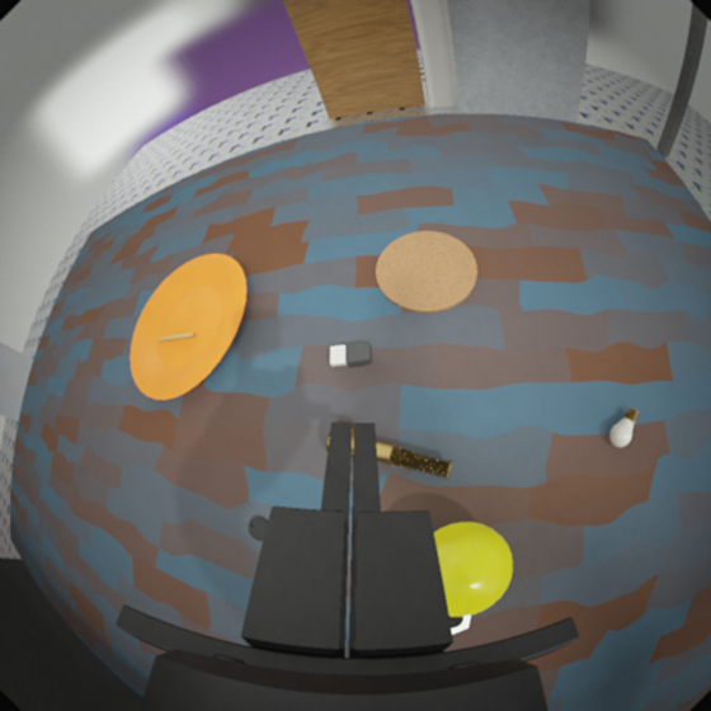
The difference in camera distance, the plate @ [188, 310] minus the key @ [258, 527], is 12.0 cm.
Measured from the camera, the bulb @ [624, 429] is 16.7 cm away.
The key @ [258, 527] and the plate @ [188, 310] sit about 27.3 cm from each other.
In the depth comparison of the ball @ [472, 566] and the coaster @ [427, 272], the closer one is the ball.
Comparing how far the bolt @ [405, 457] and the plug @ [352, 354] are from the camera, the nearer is the bolt.
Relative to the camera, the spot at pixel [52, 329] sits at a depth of 51.3 cm.
